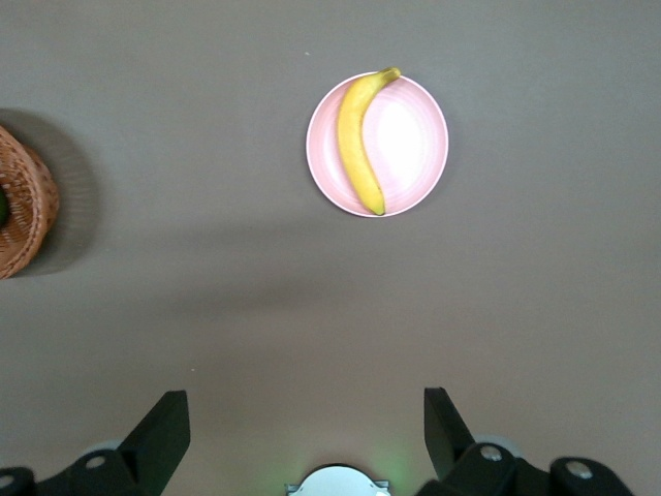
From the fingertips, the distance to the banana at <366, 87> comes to 45.0 cm.
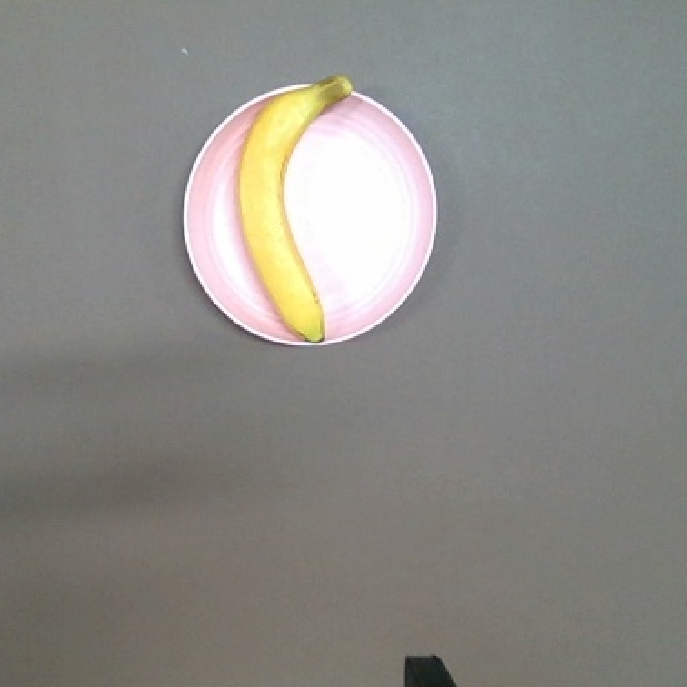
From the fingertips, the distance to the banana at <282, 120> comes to 44.1 cm.
